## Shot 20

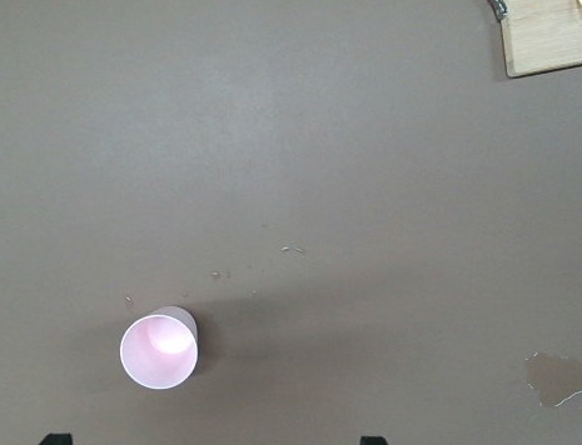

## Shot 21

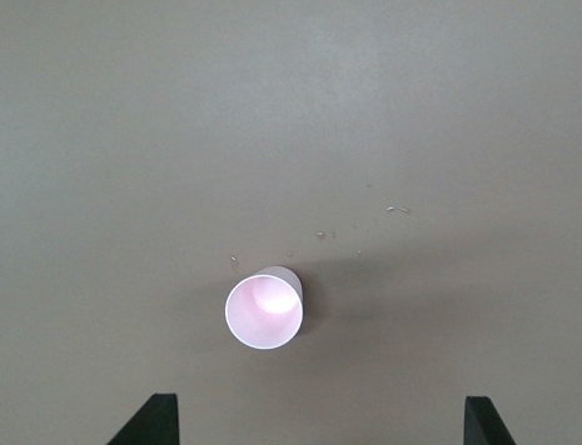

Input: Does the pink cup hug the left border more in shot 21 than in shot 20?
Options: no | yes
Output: no
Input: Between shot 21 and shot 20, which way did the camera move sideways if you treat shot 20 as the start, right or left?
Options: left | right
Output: left
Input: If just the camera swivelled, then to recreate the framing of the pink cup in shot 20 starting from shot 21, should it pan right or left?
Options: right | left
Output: right
